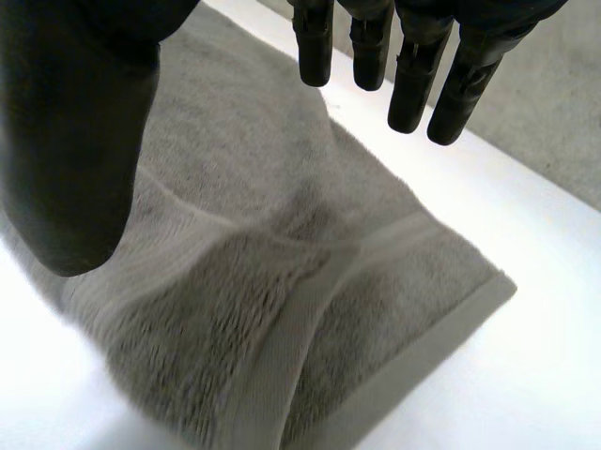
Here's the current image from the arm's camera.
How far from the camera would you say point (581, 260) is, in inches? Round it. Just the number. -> 17
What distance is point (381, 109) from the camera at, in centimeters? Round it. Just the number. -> 55
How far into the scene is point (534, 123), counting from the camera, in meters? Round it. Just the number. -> 0.57
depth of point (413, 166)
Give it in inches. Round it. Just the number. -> 18
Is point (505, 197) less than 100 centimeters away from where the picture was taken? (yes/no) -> Yes
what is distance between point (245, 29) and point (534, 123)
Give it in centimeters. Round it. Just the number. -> 48
